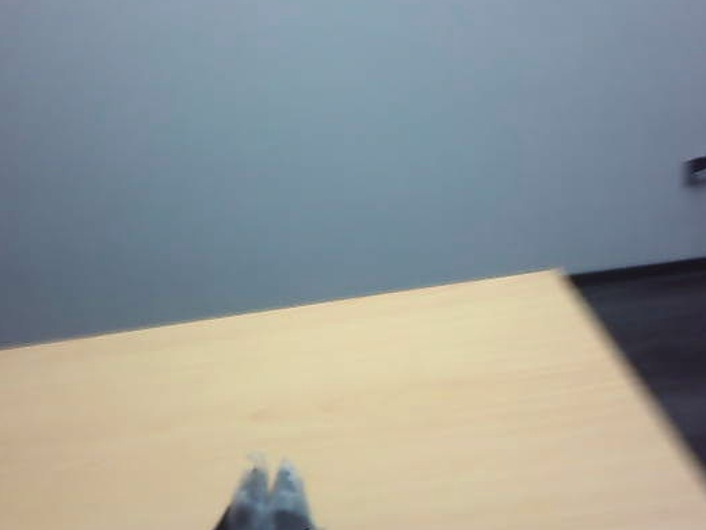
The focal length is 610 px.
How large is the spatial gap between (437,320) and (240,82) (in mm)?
1185

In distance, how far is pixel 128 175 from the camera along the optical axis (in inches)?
70.44

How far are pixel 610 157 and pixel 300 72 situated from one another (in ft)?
3.06

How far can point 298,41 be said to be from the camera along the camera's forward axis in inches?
63.25

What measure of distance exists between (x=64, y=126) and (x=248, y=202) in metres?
0.56

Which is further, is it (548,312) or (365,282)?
(365,282)

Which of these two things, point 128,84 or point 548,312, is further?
point 128,84

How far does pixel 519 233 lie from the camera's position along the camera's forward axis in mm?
1928

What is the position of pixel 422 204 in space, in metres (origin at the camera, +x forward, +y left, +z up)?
(1.859, -0.208, 0.184)

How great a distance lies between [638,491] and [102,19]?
1.62 meters

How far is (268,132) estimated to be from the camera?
1.73m

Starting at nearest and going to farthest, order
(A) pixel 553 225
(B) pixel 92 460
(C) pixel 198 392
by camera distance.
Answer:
(B) pixel 92 460
(C) pixel 198 392
(A) pixel 553 225

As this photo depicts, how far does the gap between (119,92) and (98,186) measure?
302 mm

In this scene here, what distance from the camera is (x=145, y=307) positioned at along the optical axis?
2.03 meters

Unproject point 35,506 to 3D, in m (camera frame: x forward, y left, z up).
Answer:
(0.536, 0.275, -0.209)

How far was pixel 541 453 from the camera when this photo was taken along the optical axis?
50.7 centimetres

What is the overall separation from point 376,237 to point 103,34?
0.95 meters

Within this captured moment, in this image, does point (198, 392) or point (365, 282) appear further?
point (365, 282)

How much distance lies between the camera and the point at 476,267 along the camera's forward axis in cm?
198.3

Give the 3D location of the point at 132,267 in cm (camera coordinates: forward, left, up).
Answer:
(195.5, 70.8, -0.9)

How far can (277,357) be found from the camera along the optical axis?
0.67 meters

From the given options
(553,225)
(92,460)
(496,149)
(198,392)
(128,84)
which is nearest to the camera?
(92,460)

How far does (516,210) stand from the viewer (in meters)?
1.89
